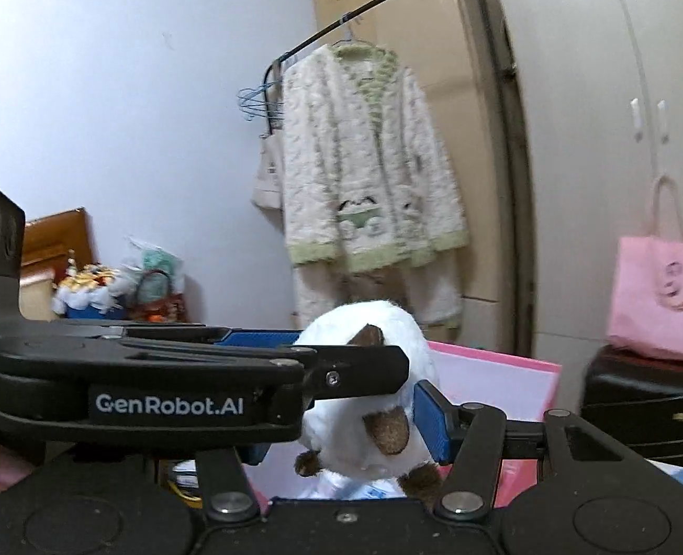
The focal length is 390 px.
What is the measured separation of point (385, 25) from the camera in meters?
1.244

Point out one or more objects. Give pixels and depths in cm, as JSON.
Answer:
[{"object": "fleecy jacket", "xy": [369, 185], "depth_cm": 101.1}, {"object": "black case", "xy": [646, 408], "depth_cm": 62.8}, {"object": "open pink box", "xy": [505, 384], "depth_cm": 39.9}]

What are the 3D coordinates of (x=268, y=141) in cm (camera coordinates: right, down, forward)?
(-27.6, -52.1, 140.9)

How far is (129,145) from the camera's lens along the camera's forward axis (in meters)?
1.214

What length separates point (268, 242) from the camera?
1.598 metres

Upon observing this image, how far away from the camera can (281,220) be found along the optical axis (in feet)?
5.328

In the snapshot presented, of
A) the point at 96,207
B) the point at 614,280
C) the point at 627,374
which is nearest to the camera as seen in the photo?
the point at 627,374

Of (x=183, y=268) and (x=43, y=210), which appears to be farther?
(x=183, y=268)

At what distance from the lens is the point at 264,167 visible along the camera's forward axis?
1.492m

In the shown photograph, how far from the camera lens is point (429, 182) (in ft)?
3.691

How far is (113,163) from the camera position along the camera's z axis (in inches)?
46.69

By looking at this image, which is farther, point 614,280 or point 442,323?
point 442,323

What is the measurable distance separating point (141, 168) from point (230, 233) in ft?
1.444

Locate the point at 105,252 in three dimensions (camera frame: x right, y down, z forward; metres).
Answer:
(-0.838, -0.102, 1.208)

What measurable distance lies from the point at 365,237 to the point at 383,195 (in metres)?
0.130

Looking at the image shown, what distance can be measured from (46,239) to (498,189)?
1.494 metres

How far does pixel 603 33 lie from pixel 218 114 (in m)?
1.350

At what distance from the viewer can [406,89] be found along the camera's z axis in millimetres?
1078
